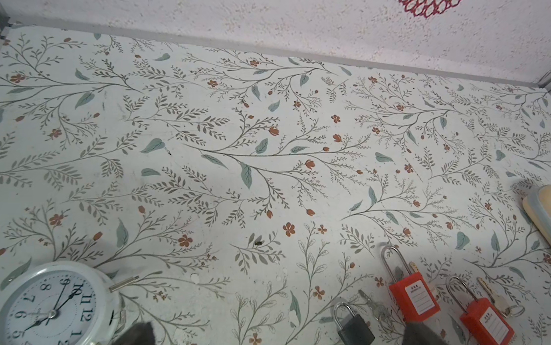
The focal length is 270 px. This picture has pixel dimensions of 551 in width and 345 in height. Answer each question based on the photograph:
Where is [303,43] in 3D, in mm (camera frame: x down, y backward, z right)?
(-246, -560, 57)

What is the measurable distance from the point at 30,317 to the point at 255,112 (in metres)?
0.339

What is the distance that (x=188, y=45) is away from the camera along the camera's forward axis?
18.84 inches

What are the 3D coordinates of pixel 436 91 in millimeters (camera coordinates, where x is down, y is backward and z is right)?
(-159, -568, 340)

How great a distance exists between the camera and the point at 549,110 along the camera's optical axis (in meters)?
0.619

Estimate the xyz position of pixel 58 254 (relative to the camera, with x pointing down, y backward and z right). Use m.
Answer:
(0.080, -0.278, -0.225)

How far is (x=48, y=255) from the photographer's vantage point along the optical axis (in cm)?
27.6

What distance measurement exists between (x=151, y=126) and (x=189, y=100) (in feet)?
0.230

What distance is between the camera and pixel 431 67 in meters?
0.641

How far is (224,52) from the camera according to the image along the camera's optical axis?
1.606 feet

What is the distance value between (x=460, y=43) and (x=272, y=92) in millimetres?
463

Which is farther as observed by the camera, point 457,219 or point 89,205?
point 457,219

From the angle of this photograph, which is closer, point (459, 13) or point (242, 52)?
point (242, 52)

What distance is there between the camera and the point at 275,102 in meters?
0.453

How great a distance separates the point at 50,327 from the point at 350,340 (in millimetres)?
278

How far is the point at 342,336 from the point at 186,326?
0.165 metres

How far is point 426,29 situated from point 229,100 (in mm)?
449

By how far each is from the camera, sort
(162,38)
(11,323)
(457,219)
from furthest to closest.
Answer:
(162,38) > (457,219) > (11,323)

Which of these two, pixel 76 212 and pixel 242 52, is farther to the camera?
pixel 242 52

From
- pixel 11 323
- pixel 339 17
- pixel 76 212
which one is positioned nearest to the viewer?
pixel 11 323

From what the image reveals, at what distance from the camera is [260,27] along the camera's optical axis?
524mm

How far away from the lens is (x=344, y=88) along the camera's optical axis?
20.05 inches

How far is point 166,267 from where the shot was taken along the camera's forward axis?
29.2 centimetres
